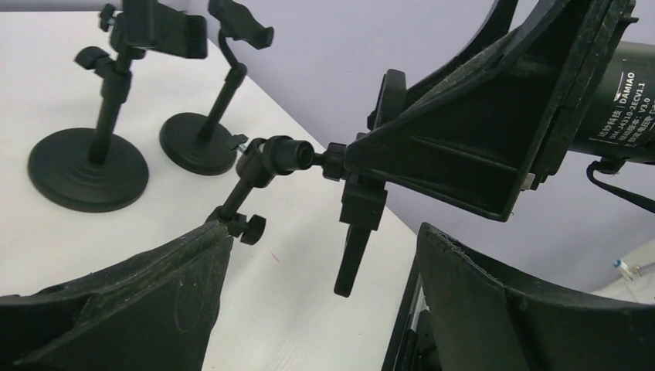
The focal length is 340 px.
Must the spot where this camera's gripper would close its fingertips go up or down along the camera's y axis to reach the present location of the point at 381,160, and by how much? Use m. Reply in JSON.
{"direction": "up", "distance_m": 0.031}

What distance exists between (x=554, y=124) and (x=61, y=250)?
1.332 feet

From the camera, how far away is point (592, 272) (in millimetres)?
659

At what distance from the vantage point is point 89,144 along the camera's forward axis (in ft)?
1.246

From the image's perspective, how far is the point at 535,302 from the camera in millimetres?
62

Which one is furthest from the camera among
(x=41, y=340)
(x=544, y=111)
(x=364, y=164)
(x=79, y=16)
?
(x=79, y=16)

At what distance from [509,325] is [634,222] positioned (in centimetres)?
72.8

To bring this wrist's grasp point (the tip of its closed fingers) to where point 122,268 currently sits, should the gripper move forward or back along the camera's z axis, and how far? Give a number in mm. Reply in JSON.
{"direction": "back", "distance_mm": 59}

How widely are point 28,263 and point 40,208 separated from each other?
60mm

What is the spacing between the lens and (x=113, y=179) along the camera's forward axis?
0.376 meters

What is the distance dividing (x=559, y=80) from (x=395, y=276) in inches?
20.26

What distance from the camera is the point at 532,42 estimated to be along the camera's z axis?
122 mm

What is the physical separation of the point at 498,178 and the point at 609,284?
2.383ft

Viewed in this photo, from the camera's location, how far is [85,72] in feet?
1.502

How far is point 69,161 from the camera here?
357mm

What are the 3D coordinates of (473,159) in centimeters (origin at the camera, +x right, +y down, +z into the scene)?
(6.1, -1.3, 14.3)

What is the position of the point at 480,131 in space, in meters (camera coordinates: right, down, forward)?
(0.062, -0.024, 0.140)

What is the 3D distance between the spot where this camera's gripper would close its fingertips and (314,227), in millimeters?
402

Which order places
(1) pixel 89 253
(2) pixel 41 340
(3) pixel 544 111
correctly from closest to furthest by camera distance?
(2) pixel 41 340 < (3) pixel 544 111 < (1) pixel 89 253

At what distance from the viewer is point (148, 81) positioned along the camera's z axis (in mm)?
519

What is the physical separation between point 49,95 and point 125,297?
0.469 metres

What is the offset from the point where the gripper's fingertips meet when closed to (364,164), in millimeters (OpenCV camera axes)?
(21, -29, 17)

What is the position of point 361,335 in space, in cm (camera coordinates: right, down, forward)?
(4.2, 20.8, 47.4)

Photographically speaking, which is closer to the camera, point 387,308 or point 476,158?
point 476,158

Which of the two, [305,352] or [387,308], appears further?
[387,308]

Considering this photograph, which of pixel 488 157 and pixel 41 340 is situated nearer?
pixel 41 340

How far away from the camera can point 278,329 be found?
405 mm
